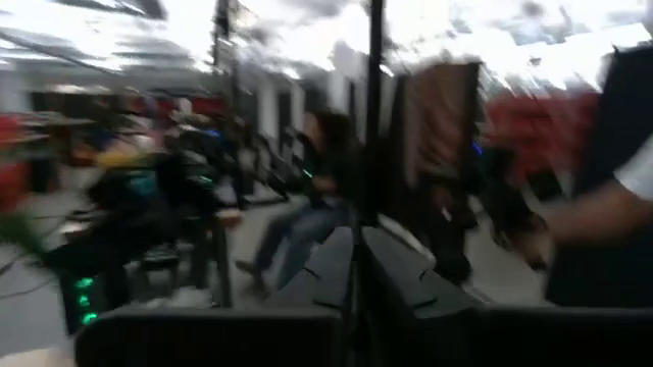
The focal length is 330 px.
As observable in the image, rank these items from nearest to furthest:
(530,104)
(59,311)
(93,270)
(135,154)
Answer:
(93,270)
(135,154)
(59,311)
(530,104)

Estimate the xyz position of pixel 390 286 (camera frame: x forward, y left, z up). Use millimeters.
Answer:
(69, -13, -21)

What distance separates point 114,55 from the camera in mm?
4663

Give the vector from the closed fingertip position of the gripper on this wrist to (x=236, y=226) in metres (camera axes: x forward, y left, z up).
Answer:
(1.549, 0.474, -0.185)

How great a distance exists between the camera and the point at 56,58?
452.1 centimetres

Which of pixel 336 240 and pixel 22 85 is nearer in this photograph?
pixel 336 240

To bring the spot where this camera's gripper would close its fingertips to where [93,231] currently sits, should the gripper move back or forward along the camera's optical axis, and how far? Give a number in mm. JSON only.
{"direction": "forward", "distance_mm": 268}

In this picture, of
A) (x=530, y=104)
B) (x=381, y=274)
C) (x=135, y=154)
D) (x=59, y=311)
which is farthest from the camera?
(x=530, y=104)

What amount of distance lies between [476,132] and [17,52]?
18.980ft

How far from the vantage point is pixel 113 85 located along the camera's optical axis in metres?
4.786

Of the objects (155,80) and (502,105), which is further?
(155,80)

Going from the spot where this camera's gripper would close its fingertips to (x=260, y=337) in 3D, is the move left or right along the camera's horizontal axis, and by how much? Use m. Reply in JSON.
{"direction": "left", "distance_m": 0.017}

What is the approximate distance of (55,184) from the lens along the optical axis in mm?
4847

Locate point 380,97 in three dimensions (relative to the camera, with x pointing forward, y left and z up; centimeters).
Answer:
(64.0, -10.0, 17.2)

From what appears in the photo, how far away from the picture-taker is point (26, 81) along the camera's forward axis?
4.478 meters

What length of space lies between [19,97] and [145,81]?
5.289 ft

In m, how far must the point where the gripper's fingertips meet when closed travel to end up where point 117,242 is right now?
0.387

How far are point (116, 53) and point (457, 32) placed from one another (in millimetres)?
4604

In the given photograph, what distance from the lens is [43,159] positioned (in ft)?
15.613

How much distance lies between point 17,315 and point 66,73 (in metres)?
3.833

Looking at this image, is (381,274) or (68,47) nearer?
(381,274)

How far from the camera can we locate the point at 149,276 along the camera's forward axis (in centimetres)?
232.7

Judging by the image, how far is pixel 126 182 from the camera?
0.421 m

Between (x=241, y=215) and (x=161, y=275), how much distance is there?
1.108 m

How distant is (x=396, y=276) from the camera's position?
71 millimetres

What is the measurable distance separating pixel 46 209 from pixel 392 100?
4406mm

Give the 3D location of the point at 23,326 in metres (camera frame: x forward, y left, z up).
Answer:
(2.041, 1.898, -0.877)
